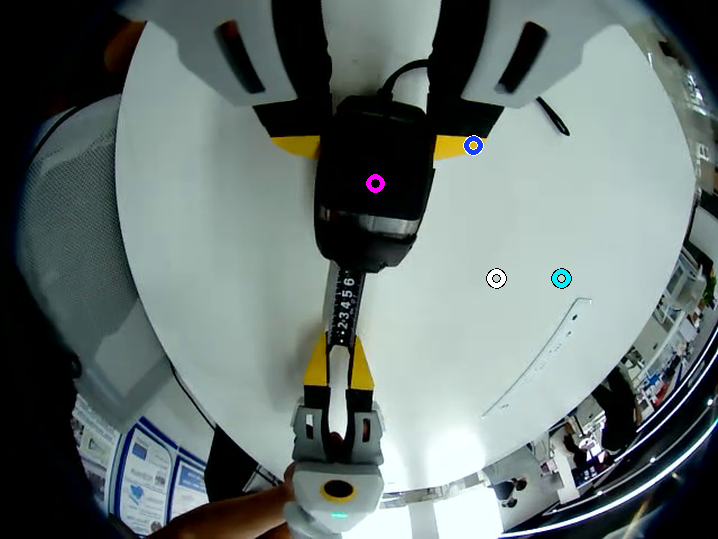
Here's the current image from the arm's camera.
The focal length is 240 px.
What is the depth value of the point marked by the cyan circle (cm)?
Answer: 20.1 centimeters
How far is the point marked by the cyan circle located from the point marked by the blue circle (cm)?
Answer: 21.5 centimeters
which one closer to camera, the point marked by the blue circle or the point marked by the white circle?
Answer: the point marked by the blue circle
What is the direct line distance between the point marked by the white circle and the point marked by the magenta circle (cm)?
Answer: 17.2 centimeters
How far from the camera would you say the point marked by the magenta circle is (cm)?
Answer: 7.3 centimeters
